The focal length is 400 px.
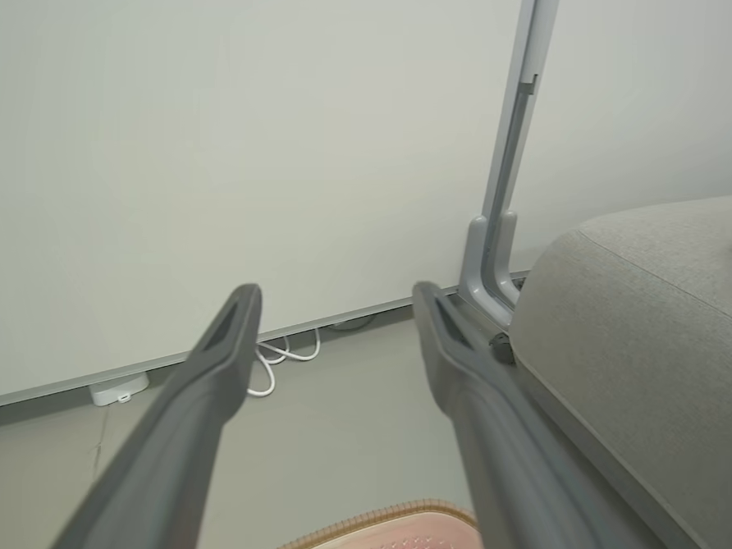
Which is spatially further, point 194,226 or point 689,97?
point 689,97

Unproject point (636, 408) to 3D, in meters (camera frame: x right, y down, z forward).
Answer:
(0.309, 0.153, 0.466)

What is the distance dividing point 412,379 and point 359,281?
0.697ft

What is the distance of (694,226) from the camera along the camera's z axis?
0.517 m

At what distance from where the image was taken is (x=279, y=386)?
0.742m

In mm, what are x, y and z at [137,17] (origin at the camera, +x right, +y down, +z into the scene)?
(-267, -301, 443)

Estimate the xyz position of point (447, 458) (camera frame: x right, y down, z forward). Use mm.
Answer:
(127, 285, 632)

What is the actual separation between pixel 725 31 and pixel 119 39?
1156 millimetres

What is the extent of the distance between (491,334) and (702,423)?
1.550ft

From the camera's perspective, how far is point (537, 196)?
0.863 m

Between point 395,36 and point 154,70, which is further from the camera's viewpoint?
point 395,36

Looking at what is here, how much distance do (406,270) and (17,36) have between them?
67.1 centimetres

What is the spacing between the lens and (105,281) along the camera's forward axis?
57.8 centimetres

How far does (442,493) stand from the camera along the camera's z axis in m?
0.585

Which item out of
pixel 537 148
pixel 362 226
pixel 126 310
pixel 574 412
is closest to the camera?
pixel 574 412

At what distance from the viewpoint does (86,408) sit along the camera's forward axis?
682mm

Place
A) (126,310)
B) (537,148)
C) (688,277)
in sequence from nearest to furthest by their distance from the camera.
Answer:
1. (688,277)
2. (126,310)
3. (537,148)

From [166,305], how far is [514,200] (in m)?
0.695

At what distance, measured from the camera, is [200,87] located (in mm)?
506

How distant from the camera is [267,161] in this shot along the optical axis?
0.590m

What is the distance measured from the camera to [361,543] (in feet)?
1.343

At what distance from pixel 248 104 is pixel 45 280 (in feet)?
1.248

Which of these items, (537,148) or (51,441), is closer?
(51,441)
